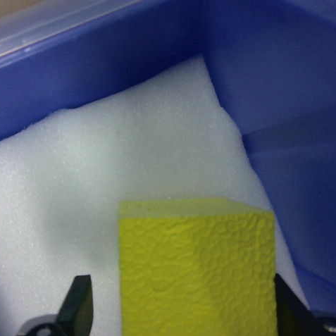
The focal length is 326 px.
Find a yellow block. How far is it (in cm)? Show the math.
Location: (198, 274)
Opposite edges: (120, 268), (274, 268)
Size in pixels = 274 - 120 = 154 px
True size ≈ 5.8 cm
Distance = focal length × true size / size in pixels = 326 × 5.8 / 154 = 12.3 cm
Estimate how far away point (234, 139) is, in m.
0.181
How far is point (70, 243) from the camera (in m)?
0.172
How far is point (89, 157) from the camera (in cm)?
17.5
